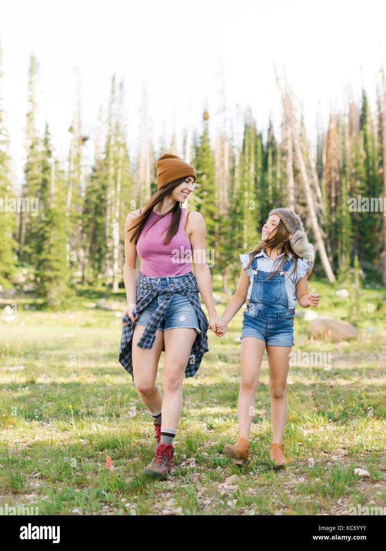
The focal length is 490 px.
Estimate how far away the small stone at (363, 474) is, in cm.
425.8
